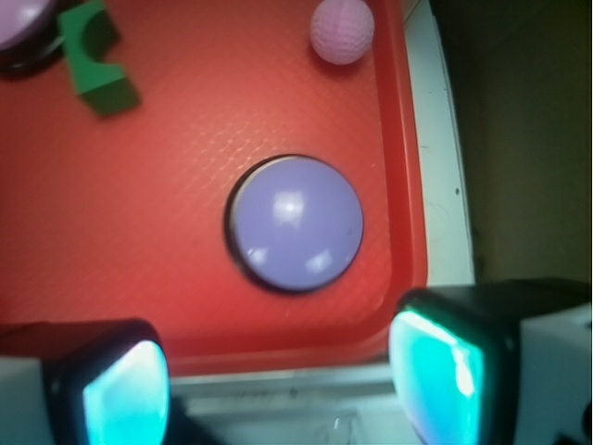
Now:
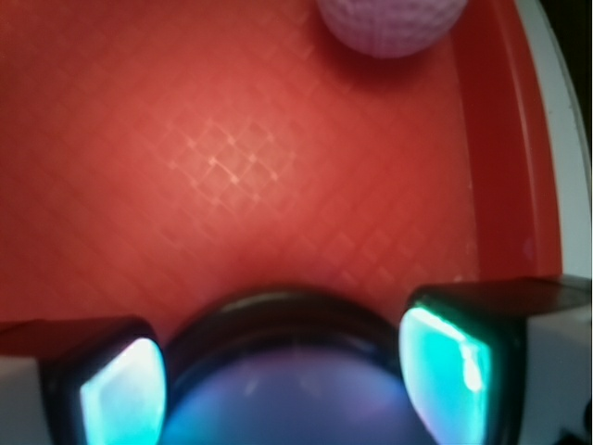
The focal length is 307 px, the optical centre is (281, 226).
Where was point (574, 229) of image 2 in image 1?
[449, 176]
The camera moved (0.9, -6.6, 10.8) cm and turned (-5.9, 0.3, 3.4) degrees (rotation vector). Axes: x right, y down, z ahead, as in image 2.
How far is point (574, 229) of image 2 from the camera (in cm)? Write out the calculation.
In image 1: (449, 176)
Lens distortion: too large to triangulate
Depth ≈ 10.1 cm
